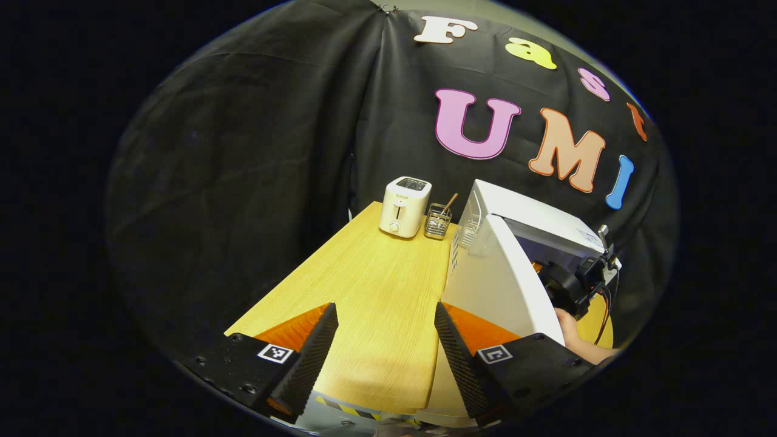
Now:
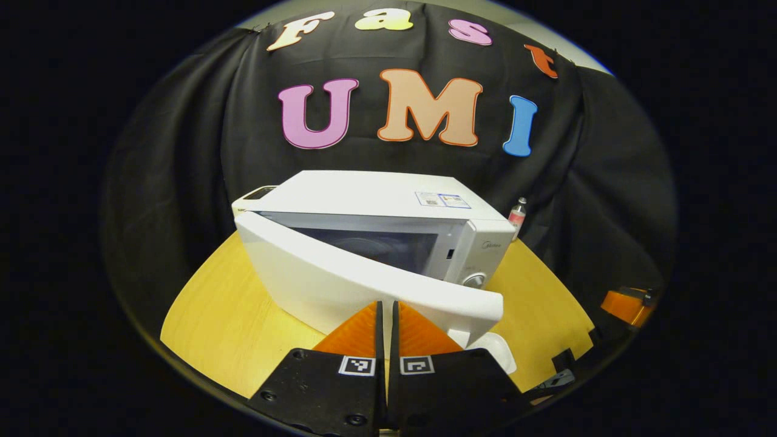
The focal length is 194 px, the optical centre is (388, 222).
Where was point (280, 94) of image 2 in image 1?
[438, 93]
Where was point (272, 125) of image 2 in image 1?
[421, 119]
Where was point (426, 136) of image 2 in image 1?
[561, 176]
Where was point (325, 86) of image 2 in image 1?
[489, 102]
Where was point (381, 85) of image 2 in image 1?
[538, 120]
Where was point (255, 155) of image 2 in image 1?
[398, 143]
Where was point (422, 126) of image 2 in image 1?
[561, 166]
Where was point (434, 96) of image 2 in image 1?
[575, 143]
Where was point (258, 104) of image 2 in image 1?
[407, 93]
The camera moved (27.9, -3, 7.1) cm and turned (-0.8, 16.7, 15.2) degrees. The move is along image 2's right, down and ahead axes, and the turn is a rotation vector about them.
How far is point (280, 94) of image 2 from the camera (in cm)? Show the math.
Match in image 1: (438, 93)
Lens distortion: too large to triangulate
Depth by eye: about 49.0 cm
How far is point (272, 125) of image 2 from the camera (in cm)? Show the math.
Match in image 1: (421, 119)
Lens distortion: too large to triangulate
Depth by eye: about 56.0 cm
